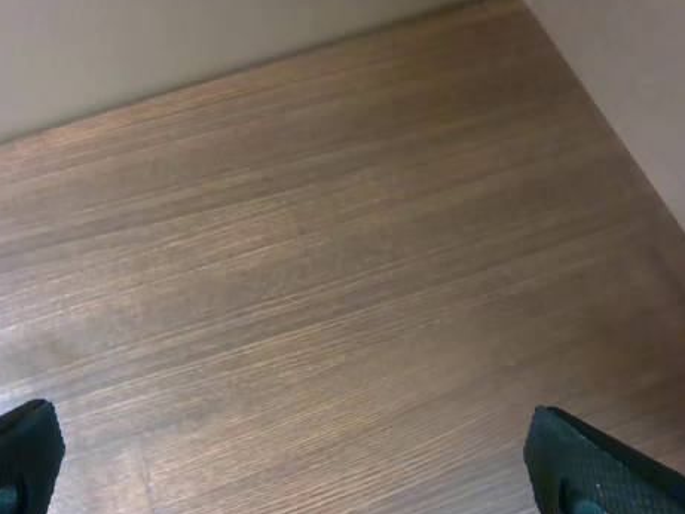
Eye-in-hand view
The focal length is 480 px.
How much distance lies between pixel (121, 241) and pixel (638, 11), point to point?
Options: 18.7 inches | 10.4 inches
18.7 inches
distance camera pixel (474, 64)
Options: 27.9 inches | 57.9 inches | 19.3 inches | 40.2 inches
19.3 inches
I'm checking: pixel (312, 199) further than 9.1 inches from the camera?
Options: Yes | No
Yes
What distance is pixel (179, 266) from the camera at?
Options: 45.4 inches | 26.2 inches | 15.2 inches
15.2 inches
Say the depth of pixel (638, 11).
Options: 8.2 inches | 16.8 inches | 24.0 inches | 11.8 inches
16.8 inches
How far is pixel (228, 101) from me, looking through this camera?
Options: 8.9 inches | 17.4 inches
17.4 inches
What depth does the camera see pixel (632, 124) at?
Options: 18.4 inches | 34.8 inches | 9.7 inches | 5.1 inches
18.4 inches
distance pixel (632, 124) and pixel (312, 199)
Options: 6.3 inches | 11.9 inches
11.9 inches
